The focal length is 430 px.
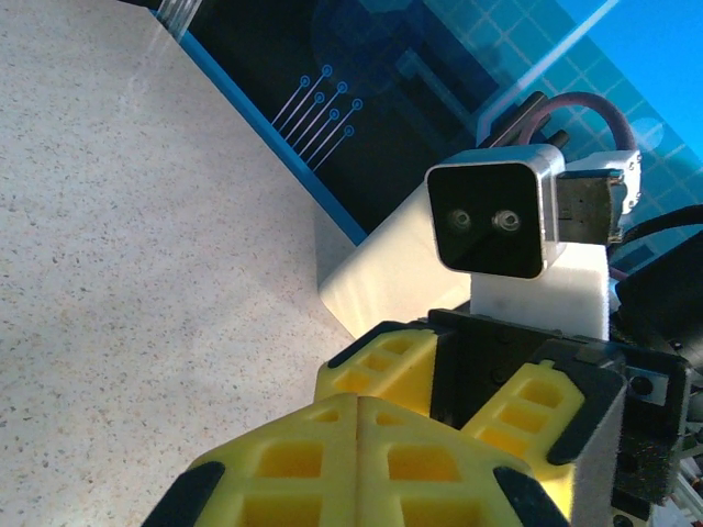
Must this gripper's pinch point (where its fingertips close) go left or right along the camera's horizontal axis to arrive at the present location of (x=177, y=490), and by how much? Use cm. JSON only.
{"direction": "left", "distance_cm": 2.5}

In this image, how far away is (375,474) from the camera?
0.200ft

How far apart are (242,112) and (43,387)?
54.5 centimetres

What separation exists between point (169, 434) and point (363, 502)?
303mm

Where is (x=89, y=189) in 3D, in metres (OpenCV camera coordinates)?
(-0.243, -0.068, 0.393)

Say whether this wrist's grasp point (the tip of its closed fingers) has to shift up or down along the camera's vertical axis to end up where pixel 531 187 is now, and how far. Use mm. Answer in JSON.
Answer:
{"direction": "up", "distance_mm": 58}

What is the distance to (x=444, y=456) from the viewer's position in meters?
0.069

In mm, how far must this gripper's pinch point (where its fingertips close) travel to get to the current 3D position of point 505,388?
47

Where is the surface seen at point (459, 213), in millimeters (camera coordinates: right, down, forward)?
(39, -18, 155)

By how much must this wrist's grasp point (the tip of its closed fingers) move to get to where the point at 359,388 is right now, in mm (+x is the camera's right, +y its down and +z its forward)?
(1, 4, 37)

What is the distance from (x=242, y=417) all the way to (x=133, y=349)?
10.4 cm

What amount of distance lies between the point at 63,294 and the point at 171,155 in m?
0.237

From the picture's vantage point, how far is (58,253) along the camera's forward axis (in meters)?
0.336

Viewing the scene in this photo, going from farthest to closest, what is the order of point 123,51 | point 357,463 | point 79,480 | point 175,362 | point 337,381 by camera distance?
point 123,51 → point 175,362 → point 79,480 → point 337,381 → point 357,463

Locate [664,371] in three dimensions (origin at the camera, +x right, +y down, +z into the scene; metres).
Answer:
(0.098, 0.034, 0.132)

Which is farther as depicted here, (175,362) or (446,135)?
(446,135)

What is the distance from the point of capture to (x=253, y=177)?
1.937ft

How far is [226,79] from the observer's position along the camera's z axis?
2.434ft

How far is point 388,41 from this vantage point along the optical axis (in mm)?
627

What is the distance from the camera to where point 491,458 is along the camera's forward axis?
0.065 meters

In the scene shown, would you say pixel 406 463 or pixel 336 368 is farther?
pixel 336 368

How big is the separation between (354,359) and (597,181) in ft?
0.308

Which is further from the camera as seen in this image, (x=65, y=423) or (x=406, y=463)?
(x=65, y=423)

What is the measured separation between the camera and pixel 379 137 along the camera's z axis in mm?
678

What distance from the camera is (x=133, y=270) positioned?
1.225ft

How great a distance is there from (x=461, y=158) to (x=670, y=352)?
0.395ft

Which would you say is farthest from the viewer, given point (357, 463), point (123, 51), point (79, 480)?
point (123, 51)
